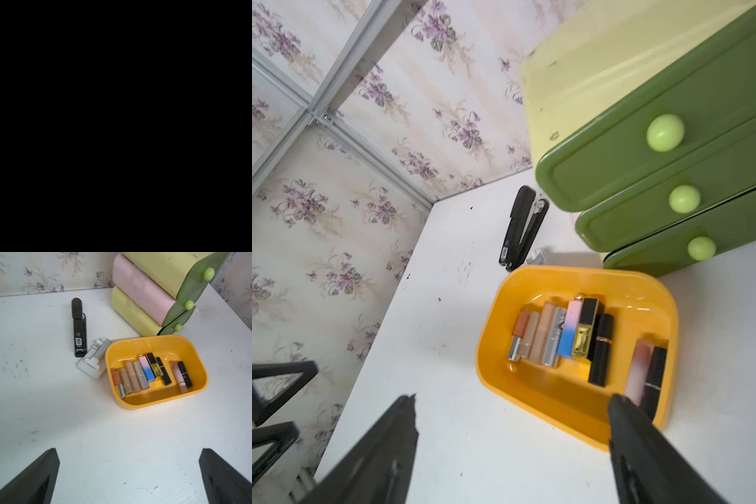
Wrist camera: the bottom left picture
Give the along-axis distance from the fingertip plane to the storage box at <154, 402>. In m, please. Tell me briefly.
=> It's 0.175 m.
In the photo, does the storage box at <154, 402> appear to the left of the hand?
=> No
